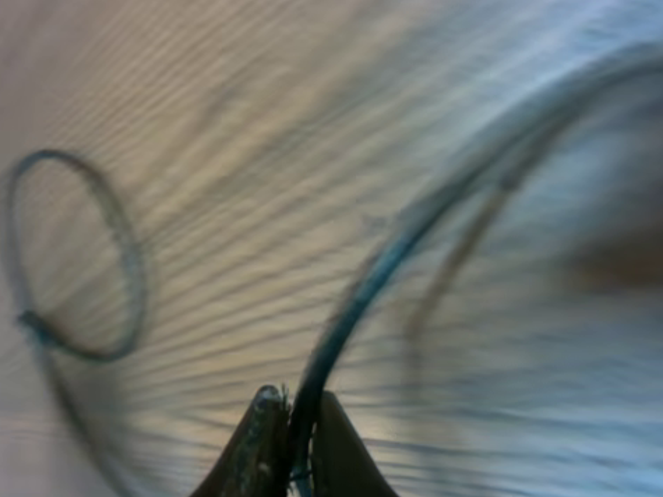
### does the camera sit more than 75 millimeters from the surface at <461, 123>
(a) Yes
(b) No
a

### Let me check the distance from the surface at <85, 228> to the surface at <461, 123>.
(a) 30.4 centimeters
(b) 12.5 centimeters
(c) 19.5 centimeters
c

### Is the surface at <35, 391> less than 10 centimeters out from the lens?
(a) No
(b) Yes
a

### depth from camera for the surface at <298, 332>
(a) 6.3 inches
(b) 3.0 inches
a

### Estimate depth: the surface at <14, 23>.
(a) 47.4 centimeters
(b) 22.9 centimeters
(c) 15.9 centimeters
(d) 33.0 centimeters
b

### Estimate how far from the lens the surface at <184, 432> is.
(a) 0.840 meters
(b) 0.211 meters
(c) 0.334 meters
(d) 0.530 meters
b

